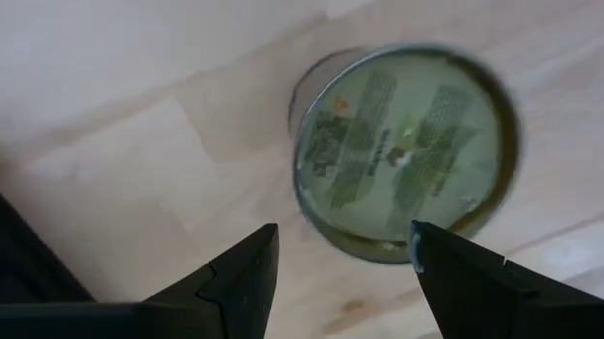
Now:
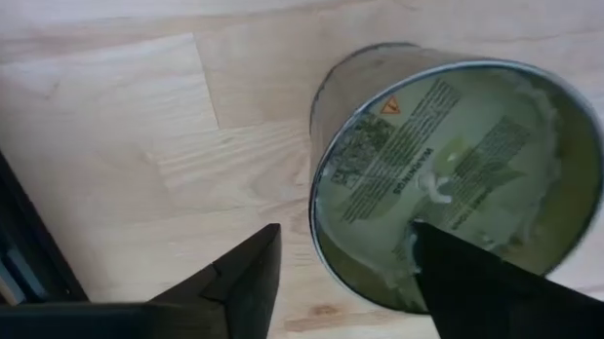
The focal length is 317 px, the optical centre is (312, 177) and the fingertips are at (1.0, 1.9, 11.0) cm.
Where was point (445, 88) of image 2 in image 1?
[379, 77]
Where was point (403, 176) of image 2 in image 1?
[372, 158]
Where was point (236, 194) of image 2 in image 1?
[245, 219]
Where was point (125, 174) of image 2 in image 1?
[147, 227]
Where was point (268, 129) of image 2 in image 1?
[257, 158]
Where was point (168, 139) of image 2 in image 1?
[175, 188]
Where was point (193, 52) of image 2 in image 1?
[179, 109]
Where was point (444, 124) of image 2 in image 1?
[392, 106]
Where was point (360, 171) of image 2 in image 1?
[334, 162]
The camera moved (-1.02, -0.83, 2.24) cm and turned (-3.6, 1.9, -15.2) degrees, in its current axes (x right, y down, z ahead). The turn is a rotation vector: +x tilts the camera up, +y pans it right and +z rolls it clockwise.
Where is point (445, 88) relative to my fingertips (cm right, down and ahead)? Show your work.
In image 1: (379, 77)
Lens distortion: small
Without the rotation = (379, 77) rotated by (3.6, -1.9, 15.2) degrees = (396, 76)
Disparity in x = 396 - 445 = -49 px
Pixels from centre = 396 - 312 = 84 px
Depth = (focal length * move right - pixels from centre * move ahead) / disparity = (317 * (-1.02) - 84 * 2.24) / (-49) = (-323.34 - 188.16) / (-49) = -511.5 / (-49) = 10.4 cm
Right of the camera = (x - centre x) * depth / focal length = (445 - 312) * 10.4 / 317 = 4.4 cm
Down from the camera = (y - centre y) * depth / focal length = (88 - 177) * 10.4 / 317 = -2.9 cm
From the fingertips = (right, down, depth) - fingertips = (4.4, -2.9, 10.4) - (1.0, 1.9, 11.0) = (3.4, -4.8, -0.6) cm
Is that point where the fingertips would close? no
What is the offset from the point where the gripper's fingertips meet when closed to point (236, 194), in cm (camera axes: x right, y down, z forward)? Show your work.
In image 1: (245, 219)
Lens distortion: small
Without the rotation = (245, 219) rotated by (3.6, -1.9, 15.2) degrees = (228, 179)
Disparity in y = 179 - 194 = -15 px
Pixels from centre = 179 - 177 = 2 px
Depth = (focal length * move down - pixels from centre * move ahead) / disparity = (317 * (-0.83) - 2 * 2.24) / (-15) = (-263.11 - 4.48) / (-15) = -267.59 / (-15) = 17.8 cm
Right of the camera = (x - centre x) * depth / focal length = (236 - 312) * 17.8 / 317 = -4.3 cm
Down from the camera = (y - centre y) * depth / focal length = (194 - 177) * 17.8 / 317 = 1.0 cm
From the fingertips = (right, down, depth) - fingertips = (-4.3, 1.0, 17.8) - (1.0, 1.9, 11.0) = (-5.3, -0.9, 6.8) cm
Is that point where the fingertips would close? no
